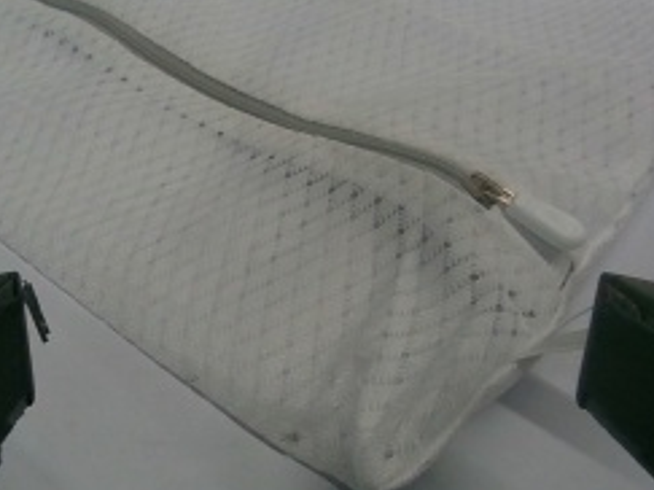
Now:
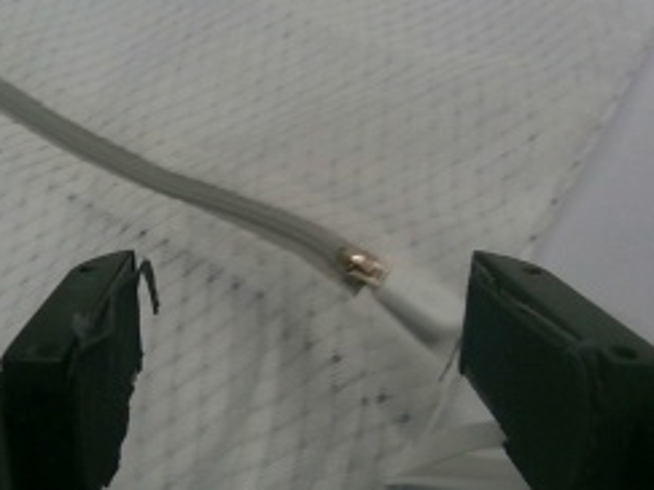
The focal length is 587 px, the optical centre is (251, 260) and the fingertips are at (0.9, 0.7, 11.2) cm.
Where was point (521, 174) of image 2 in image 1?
[622, 144]
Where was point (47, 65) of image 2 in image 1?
[195, 35]
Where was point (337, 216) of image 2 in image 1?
[465, 156]
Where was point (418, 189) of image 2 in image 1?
[531, 147]
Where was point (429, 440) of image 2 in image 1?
[551, 335]
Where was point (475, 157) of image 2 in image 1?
[580, 127]
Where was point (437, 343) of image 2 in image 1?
[556, 257]
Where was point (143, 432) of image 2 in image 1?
[294, 310]
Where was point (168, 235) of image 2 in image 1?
[312, 162]
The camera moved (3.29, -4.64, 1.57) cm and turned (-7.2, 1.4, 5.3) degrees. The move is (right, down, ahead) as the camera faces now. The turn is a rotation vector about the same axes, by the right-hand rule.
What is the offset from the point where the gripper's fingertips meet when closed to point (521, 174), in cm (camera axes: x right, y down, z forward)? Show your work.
Same point in image 1: (622, 144)
Lens distortion: small
With the camera's turn undone = (622, 144) rotated by (7.2, -1.4, -5.3) degrees = (600, 33)
Disparity in y = 33 - 174 = -141 px
Pixels from centre = 33 - 260 = -227 px
Depth = (focal length * move down - pixels from centre * move ahead) / disparity = (587 * (-4.64) - (-227) * 1.57) / (-141) = (-2723.68 - (-356.39)) / (-141) = -2367.29 / (-141) = 16.8 cm
Right of the camera = (x - centre x) * depth / focal length = (521 - 251) * 16.8 / 587 = 7.7 cm
Down from the camera = (y - centre y) * depth / focal length = (174 - 260) * 16.8 / 587 = -2.5 cm
From the fingertips = (right, down, depth) - fingertips = (7.7, -2.5, 16.8) - (0.9, 0.7, 11.2) = (6.8, -3.2, 5.6) cm
Would the fingertips close on that exact spot? no
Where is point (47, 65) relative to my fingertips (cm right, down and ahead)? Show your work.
Same point in image 1: (195, 35)
Lens distortion: small
With the camera's turn undone = (195, 35) rotated by (7.2, -1.4, -5.3) degrees = (151, -48)
Disparity in y = -48 - 65 = -113 px
Pixels from centre = -48 - 260 = -308 px
Depth = (focal length * move down - pixels from centre * move ahead) / disparity = (587 * (-4.64) - (-308) * 1.57) / (-113) = (-2723.68 - (-483.56)) / (-113) = -2240.12 / (-113) = 19.8 cm
Right of the camera = (x - centre x) * depth / focal length = (47 - 251) * 19.8 / 587 = -6.9 cm
Down from the camera = (y - centre y) * depth / focal length = (65 - 260) * 19.8 / 587 = -6.6 cm
From the fingertips = (right, down, depth) - fingertips = (-6.9, -6.6, 19.8) - (0.9, 0.7, 11.2) = (-7.8, -7.3, 8.6) cm
Would the fingertips close on that exact spot? no
